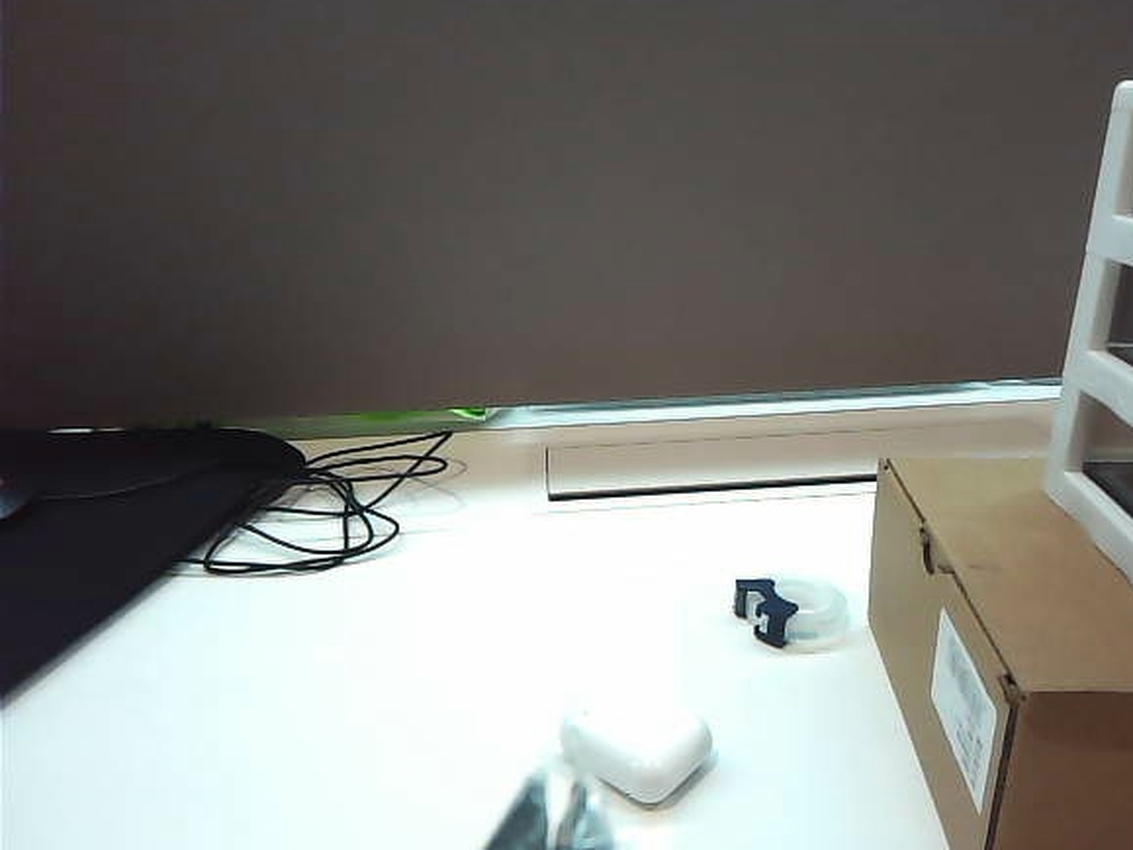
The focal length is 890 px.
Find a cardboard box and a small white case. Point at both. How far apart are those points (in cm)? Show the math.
Cardboard box: pixel (1085, 753), depth ≈ 25.9 cm
Small white case: pixel (640, 747), depth ≈ 33.1 cm
Offset in the image plane ≈ 13.1 cm
Depth offset = 33.1 − 25.9 = 7.2 cm
Distance = √(offset in the image plane² + depth offset²) = √(13.1² + 7.2²) = 14.9 cm
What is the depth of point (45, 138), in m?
0.609
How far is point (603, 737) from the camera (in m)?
0.337
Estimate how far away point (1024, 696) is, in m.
0.253
